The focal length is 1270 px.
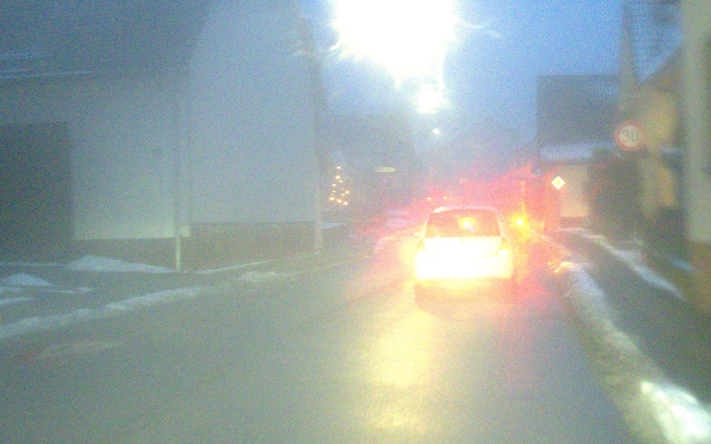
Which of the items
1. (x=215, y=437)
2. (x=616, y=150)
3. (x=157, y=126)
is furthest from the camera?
(x=157, y=126)

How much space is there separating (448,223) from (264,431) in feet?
36.3

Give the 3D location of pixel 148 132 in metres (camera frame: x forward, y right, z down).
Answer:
(28.25, -4.58, -1.98)

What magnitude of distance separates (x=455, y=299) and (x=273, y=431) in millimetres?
10913

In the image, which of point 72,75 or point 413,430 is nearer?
point 413,430

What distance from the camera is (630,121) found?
2520 centimetres

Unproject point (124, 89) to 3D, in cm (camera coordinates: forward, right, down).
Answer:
(2846, -515, -294)

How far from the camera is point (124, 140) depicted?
28455 mm

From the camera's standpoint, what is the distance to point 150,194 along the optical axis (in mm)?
28135

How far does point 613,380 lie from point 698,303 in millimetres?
6638

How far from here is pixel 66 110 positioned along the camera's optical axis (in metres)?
28.9

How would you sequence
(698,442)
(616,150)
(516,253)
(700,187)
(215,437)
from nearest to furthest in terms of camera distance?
(698,442) < (215,437) < (700,187) < (516,253) < (616,150)

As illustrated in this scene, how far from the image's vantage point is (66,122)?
28.9 metres

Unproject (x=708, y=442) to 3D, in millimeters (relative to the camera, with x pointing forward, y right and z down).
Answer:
(7366, 2038, 1266)

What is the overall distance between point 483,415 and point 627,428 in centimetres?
102

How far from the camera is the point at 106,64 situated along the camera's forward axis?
92.3ft

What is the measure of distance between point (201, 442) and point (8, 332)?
24.6 feet

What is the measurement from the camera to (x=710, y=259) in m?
15.3

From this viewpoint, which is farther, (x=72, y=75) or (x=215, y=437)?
(x=72, y=75)

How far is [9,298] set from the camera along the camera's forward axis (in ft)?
64.3

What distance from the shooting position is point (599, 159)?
25.5m

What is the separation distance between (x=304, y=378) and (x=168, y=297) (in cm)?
980

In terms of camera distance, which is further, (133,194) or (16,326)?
(133,194)
